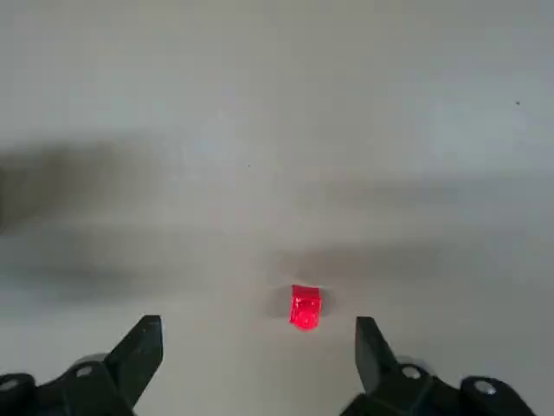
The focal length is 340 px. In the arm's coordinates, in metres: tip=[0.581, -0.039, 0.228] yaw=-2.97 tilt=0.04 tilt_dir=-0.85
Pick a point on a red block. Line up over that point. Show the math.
Red block: pixel (306, 298)
Where the gripper would land: (278, 238)
Gap right in the picture ≈ 0.031 m
Gap up in the picture ≈ -0.061 m
Picture right, in the arm's axes = (cos(yaw), sin(yaw)) = (cos(-2.97), sin(-2.97)) = (-0.985, -0.171)
Picture up, in the arm's axes = (-sin(yaw), cos(yaw)) = (0.171, -0.985)
Move = gap right * picture right + gap up * picture up = 0.031 * (-0.985, -0.171) + (-0.061) * (0.171, -0.985) = (-0.041, 0.055) m
Goal = tip + move = (0.581, -0.039) + (-0.041, 0.055) = (0.540, 0.016) m
Distance to move = sqrt((-0.041)^2 + 0.055^2) = 0.069 m
Lined up before the move (within 0.02 m)? 0.069 >= 0.02, so no
